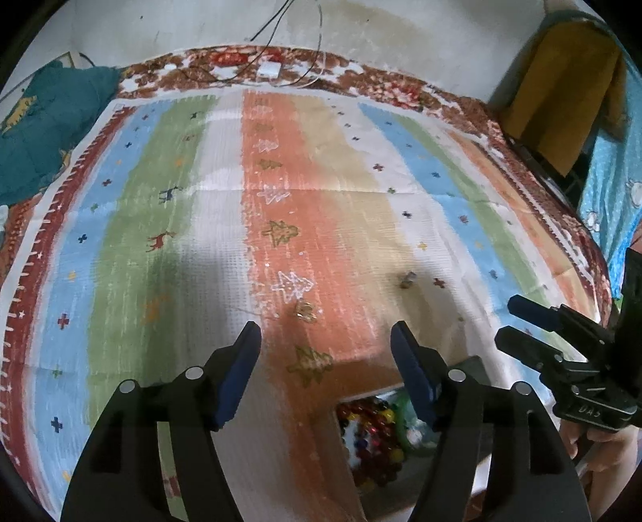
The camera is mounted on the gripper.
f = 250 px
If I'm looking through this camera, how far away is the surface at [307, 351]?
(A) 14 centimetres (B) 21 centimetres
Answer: (B)
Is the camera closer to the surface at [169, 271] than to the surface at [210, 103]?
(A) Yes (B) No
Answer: (A)
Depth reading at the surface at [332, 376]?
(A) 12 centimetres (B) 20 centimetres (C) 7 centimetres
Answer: (B)
